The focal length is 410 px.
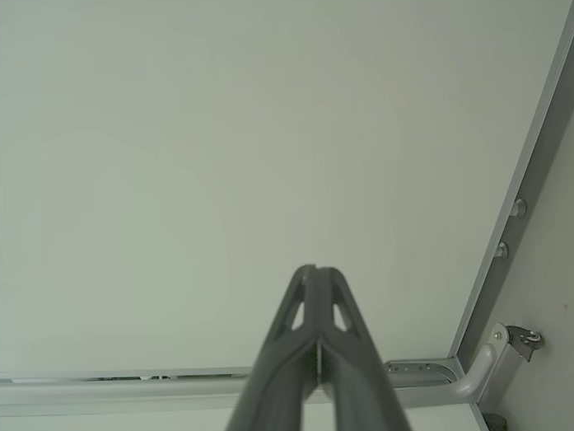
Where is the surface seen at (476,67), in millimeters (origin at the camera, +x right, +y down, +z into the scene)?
(266, -208, 562)

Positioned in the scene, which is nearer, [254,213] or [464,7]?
[464,7]

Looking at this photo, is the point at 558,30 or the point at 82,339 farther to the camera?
the point at 82,339

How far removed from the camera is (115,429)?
2.244 ft

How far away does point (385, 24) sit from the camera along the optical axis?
1.761 ft

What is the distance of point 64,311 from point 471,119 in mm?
765

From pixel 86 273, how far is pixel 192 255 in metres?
0.182

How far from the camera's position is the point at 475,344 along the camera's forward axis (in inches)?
33.36

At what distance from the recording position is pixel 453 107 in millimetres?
591

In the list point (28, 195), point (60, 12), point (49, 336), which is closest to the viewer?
point (60, 12)

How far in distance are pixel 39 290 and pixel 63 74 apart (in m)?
0.380

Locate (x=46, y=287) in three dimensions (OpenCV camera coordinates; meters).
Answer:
(-0.418, 0.126, 0.702)

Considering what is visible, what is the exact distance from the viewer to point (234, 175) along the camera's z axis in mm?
637

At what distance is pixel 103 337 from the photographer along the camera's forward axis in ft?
2.525

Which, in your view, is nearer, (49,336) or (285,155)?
(285,155)

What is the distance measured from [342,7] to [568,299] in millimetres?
554

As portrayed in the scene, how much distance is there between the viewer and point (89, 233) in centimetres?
66.1

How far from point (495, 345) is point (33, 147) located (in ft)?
2.672

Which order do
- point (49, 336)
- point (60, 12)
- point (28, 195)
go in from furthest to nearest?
point (49, 336), point (28, 195), point (60, 12)

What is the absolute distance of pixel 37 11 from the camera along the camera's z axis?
51.0 cm

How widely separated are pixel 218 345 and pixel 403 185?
0.483 metres

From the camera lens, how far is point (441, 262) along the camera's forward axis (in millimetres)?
733

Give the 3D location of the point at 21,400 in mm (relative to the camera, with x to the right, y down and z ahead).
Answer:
(-495, 346, 731)
